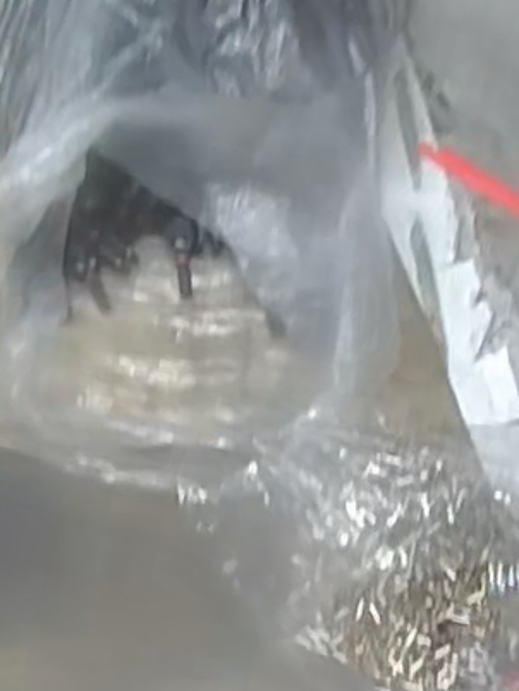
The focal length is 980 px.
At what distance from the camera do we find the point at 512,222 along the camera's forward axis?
50.9 centimetres

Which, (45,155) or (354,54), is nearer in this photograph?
(45,155)

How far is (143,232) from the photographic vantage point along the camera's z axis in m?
0.480

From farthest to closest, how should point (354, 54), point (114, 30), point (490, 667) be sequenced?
point (354, 54), point (114, 30), point (490, 667)

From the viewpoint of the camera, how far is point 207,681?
0.375m

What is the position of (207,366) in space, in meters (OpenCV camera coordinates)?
(-0.024, 0.009, 0.452)

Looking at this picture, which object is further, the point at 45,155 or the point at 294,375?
the point at 294,375

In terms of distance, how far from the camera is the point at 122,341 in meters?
0.458

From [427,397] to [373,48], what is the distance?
0.179 meters

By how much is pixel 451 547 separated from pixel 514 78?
0.290 meters

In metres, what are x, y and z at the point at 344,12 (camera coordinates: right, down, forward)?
(0.043, -0.169, 0.490)

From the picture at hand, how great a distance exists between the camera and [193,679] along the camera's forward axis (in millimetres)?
376

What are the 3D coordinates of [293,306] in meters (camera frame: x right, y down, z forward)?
(0.015, -0.018, 0.454)

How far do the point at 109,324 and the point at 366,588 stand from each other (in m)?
0.167

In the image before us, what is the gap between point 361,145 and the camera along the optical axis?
1.572 ft

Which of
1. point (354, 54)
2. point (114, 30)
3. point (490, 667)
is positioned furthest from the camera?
point (354, 54)

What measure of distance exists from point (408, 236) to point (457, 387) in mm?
86

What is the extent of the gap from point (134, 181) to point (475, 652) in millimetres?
254

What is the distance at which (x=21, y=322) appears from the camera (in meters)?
0.437

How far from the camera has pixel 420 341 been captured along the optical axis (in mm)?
465

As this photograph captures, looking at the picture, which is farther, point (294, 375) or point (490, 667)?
point (294, 375)

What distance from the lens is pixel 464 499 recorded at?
41.2 cm

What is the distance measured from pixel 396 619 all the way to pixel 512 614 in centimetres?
4.6
